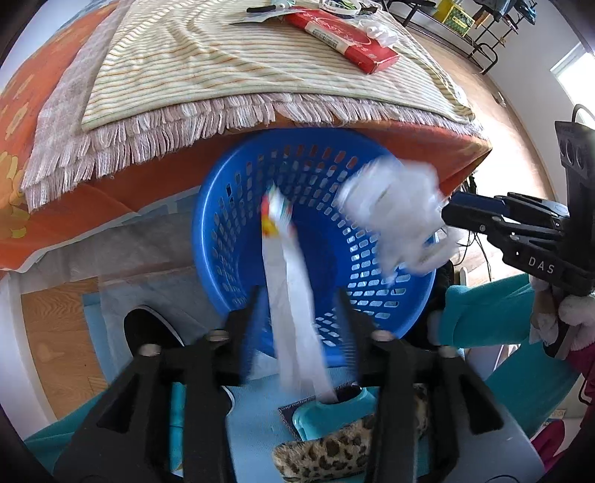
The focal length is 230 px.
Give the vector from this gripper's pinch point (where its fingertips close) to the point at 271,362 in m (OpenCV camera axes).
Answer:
(-0.051, 0.209, 0.256)

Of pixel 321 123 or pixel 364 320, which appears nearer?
pixel 364 320

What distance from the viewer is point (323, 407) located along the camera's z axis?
35.5 centimetres

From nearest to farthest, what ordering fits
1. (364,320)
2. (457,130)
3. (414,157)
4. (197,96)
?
(364,320)
(197,96)
(457,130)
(414,157)

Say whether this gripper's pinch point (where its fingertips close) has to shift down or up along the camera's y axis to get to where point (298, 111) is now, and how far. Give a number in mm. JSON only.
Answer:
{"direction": "up", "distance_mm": 134}

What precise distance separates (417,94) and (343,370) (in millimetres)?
499

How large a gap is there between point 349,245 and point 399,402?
357 mm

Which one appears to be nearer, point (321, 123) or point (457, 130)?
point (321, 123)

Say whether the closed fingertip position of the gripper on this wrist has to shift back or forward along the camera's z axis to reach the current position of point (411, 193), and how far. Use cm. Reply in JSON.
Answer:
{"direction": "forward", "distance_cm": 4.0}

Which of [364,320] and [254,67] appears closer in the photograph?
[364,320]

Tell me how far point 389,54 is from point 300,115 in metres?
0.171

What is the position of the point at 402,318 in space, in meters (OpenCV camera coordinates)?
(0.104, 0.084, 0.201)

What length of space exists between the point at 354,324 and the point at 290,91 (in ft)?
0.583

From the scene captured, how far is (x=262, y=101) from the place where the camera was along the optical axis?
158mm

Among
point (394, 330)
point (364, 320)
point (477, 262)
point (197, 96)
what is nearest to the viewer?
point (364, 320)

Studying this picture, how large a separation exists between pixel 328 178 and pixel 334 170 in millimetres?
23

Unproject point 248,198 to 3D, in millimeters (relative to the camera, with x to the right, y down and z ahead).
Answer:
(-70, -51, 312)

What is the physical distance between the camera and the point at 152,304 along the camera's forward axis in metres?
0.364

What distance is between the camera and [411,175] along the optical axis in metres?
0.174

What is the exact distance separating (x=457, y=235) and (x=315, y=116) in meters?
0.152

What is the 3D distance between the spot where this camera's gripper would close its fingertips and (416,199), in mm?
123

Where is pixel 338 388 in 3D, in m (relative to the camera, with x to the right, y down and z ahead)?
(0.083, 0.321, 0.393)

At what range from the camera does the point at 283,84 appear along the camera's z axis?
0.162m

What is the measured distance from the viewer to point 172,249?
15.86 inches

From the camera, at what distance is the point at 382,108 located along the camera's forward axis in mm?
197

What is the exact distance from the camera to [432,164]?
0.334 metres

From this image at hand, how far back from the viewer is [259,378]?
1.221 ft
